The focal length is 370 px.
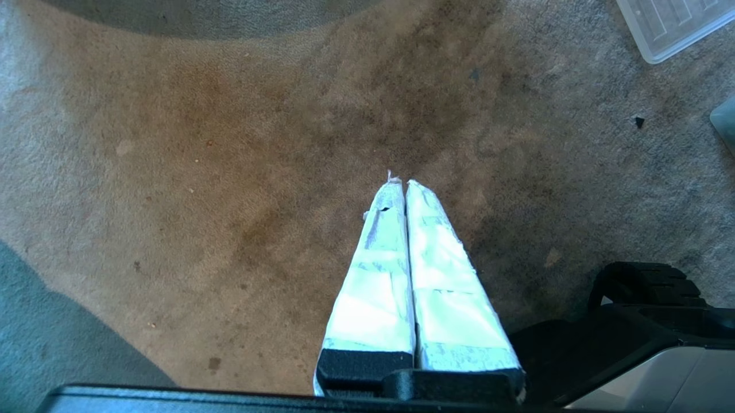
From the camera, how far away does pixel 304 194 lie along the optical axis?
0.518 meters

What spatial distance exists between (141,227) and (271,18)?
1.129 ft

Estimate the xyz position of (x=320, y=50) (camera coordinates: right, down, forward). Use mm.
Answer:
(-62, -215, 485)

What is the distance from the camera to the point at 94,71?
1.637ft

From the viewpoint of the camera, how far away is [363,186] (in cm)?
51.4

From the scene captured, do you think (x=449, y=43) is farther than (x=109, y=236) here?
No

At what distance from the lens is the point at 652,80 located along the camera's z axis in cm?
47.9

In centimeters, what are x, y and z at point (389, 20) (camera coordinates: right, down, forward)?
(2.9, -24.9, 47.7)

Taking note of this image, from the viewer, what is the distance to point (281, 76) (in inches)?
19.39

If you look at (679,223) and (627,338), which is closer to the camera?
(627,338)

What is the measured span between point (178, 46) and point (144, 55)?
0.048m

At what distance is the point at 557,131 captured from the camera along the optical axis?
0.495 m

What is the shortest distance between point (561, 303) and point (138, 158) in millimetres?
638

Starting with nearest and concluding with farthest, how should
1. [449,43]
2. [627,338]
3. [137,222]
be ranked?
[627,338] → [449,43] → [137,222]

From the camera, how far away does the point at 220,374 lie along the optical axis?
0.570 m

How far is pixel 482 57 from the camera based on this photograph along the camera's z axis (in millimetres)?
481

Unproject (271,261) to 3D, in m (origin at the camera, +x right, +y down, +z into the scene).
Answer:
(-0.137, 0.070, 0.537)

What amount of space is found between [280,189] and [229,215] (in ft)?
0.273

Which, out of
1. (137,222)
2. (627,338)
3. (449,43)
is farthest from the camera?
(137,222)

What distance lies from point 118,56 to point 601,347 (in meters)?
0.652

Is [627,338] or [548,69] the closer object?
[627,338]

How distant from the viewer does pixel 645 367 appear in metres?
0.284

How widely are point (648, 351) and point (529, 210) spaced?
0.256m
